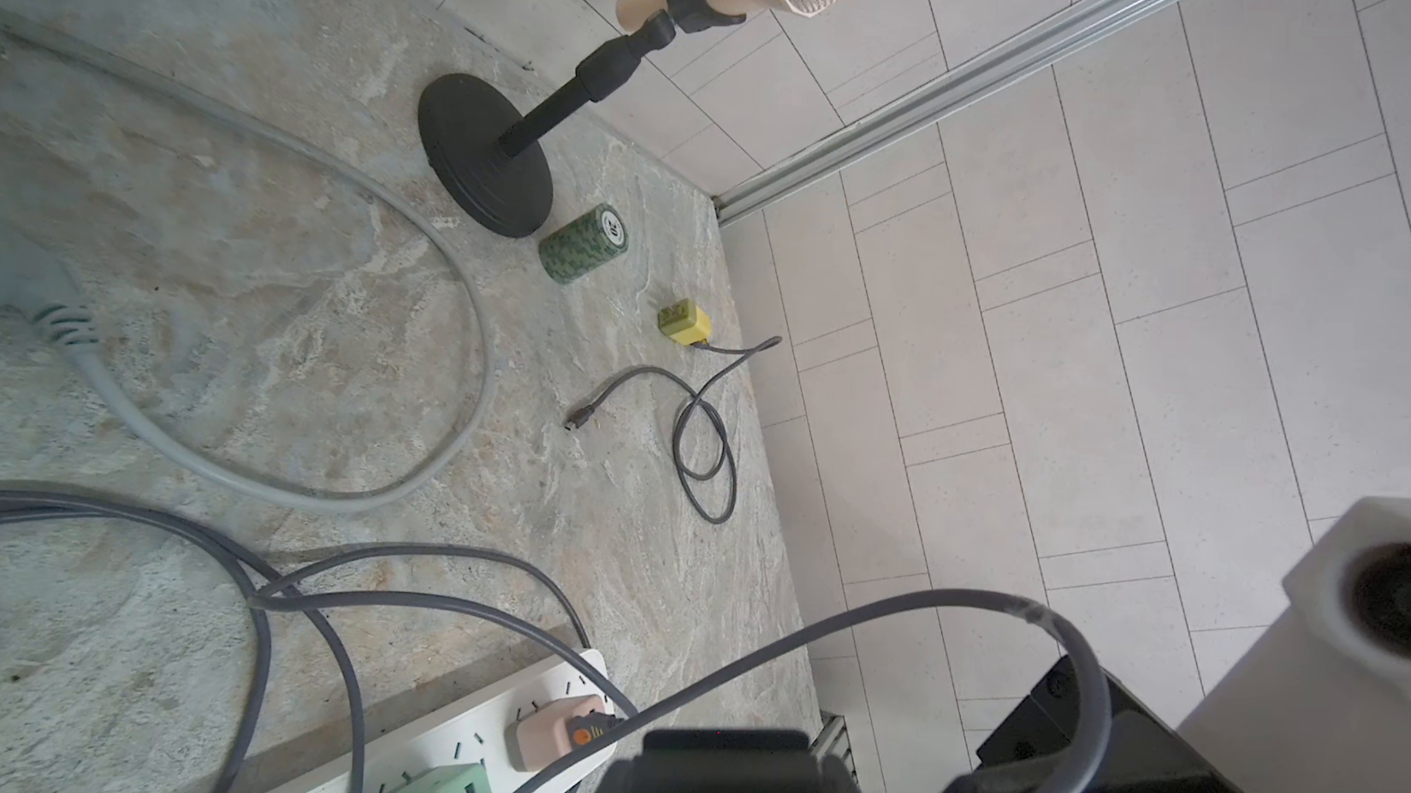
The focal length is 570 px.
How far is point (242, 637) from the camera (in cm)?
26.1
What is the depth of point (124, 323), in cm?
24.8
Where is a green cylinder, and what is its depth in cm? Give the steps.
Location: (583, 242)
Opposite edges: (544, 268), (622, 221)
Apparent span = sqrt((622 - 544)^2 + (268 - 221)^2) = 91 px
True span ≈ 7.5 cm
Depth = focal length * true span / apparent span = 570 * 7.5 / 91 = 47.0 cm
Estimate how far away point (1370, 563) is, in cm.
13.6
